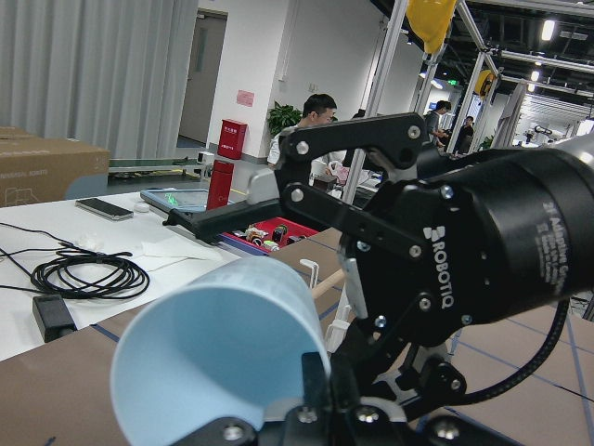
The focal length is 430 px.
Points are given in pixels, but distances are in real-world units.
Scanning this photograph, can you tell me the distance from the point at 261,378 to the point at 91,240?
40.00 inches

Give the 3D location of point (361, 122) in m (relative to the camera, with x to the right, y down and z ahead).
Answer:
(0.026, -0.043, 0.180)

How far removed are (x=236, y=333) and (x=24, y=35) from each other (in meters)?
3.817

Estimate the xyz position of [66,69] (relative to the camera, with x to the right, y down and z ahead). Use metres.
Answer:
(-1.890, -1.262, 3.484)

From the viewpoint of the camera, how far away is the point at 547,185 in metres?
0.184

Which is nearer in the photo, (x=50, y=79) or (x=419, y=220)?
(x=419, y=220)

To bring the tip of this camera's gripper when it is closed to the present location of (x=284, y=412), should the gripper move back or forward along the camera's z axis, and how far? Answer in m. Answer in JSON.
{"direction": "back", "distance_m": 0.036}

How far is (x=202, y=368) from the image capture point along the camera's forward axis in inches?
7.88

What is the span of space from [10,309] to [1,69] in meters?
3.122

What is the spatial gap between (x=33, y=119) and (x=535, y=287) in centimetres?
399.6

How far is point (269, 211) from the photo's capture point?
0.178 meters

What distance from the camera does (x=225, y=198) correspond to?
4.372 feet

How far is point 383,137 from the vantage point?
184 millimetres

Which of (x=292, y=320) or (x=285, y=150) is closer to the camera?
(x=285, y=150)

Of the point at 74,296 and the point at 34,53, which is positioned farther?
the point at 34,53

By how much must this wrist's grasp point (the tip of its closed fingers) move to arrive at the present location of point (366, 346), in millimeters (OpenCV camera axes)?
(19, 0, 45)

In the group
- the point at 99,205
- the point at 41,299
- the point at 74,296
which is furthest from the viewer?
the point at 99,205

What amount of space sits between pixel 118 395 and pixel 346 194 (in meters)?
1.273

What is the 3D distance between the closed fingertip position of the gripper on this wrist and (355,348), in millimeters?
51

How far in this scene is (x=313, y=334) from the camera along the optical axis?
0.149 meters

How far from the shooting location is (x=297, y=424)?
0.361 feet

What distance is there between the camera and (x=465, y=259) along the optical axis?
192 millimetres

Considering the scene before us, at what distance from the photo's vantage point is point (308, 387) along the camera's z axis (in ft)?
0.430

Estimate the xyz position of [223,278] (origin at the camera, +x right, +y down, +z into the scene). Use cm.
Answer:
(-2.9, 2.1, 16.7)

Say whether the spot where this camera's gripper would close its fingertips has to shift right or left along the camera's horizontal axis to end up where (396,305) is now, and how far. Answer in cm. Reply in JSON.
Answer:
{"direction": "right", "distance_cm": 3.3}

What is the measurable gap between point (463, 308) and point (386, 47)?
1215 millimetres

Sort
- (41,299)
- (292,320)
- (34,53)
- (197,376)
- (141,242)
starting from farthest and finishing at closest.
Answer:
1. (34,53)
2. (141,242)
3. (41,299)
4. (292,320)
5. (197,376)
